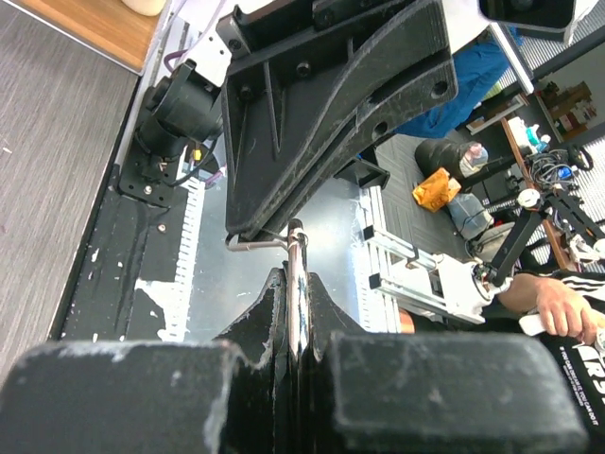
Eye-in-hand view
* **nearer to lens (the point at [168, 191] / the point at [326, 319]):** The point at [326, 319].
* **the point at [511, 284] z distance from camera:** 0.869 meters.
* **camera range to the point at [400, 318]:** 0.845 meters.
* **closer one (the point at [546, 180], the point at [500, 70]):** The point at [500, 70].
* **the point at [257, 323] distance from lens:** 0.087 meters.
